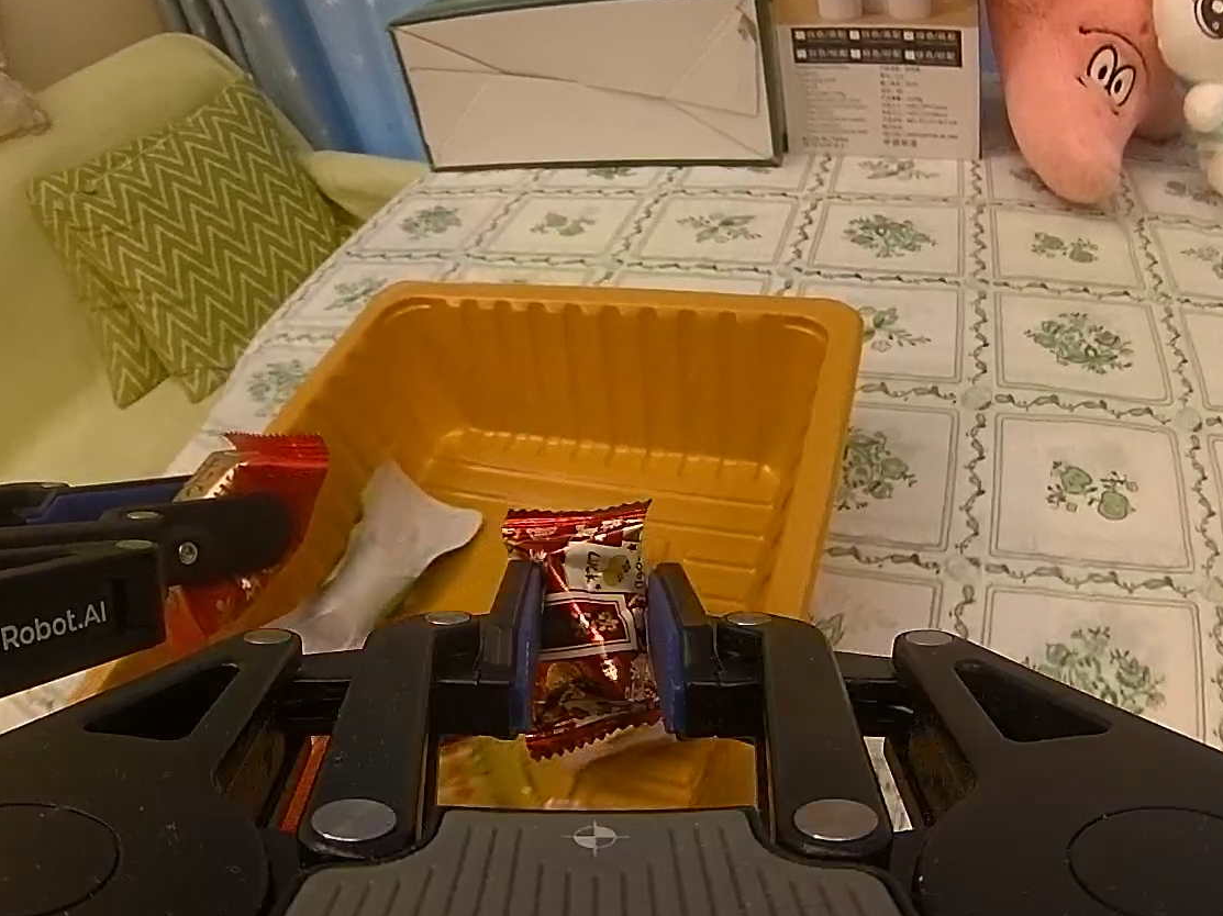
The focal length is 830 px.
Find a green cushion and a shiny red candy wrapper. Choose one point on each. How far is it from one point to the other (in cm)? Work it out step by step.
Green cushion: pixel (184, 233), depth ≈ 105.8 cm
Shiny red candy wrapper: pixel (592, 680), depth ≈ 13.4 cm
Gap across the image ≈ 64.2 cm
Depth gap = 105.8 - 13.4 = 92.4 cm
Distance = sqrt(gap across the image^2 + depth gap^2) = sqrt(64.2^2 + 92.4^2) = 112.5 cm
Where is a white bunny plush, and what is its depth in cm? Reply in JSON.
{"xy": [1221, 6], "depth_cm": 33.5}
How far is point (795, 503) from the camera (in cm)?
23.0
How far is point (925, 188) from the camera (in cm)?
46.7
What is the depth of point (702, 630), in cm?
10.3
